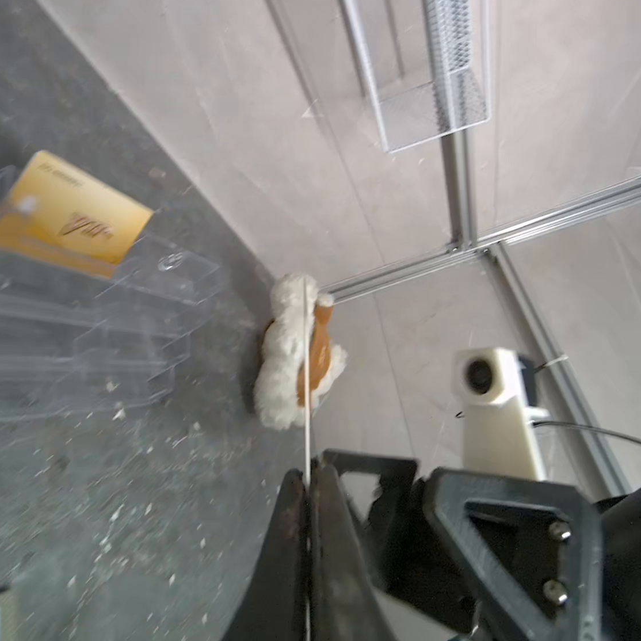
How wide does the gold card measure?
The span of the gold card from edge to edge is 8 cm.
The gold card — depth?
The camera is separated from the gold card by 23 cm.
